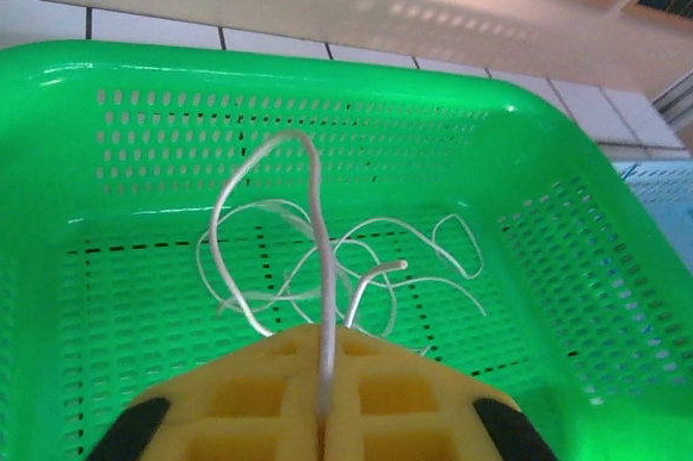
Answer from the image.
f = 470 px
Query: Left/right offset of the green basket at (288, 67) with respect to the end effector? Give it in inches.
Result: 0.5 in to the left
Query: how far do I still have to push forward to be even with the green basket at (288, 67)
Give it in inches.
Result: 6.8 in
